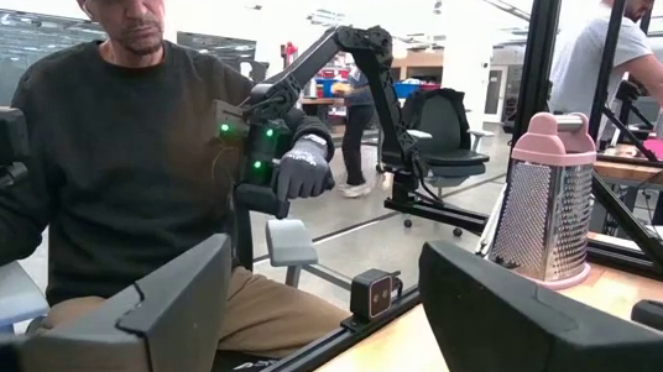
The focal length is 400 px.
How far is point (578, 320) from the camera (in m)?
0.061
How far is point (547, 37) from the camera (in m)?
0.683
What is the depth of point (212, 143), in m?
0.726
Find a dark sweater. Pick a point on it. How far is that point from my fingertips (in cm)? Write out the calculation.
Where the fingertips would meet: at (329, 250), depth ≈ 10.9 cm
Dark sweater: at (125, 189), depth ≈ 66.7 cm
Ahead = object depth − fingertip depth = 66.7 − 10.9 = 55.8 cm
Right of the fingertips ≈ -28.4 cm
Down from the fingertips ≈ -0.6 cm
Straight-line distance = √(ahead² + right² + down²) = √(55.8² + (-28.4)² + (-0.6)²) = 62.6 cm
